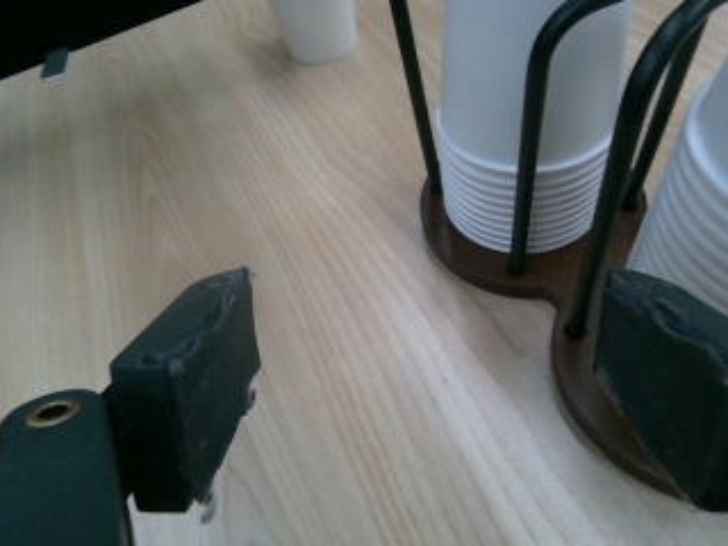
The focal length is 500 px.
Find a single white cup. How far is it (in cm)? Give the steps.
Location: (315, 26)
Opposite edges: (283, 32), (356, 32)
Apparent span = 356 - 283 = 73 px
Actual span ~ 5.4 cm
Depth = focal length * actual span / apparent span = 500 * 5.4 / 73 = 37.0 cm
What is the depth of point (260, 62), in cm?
38.8
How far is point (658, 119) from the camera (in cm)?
19.1
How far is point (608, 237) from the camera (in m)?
0.15
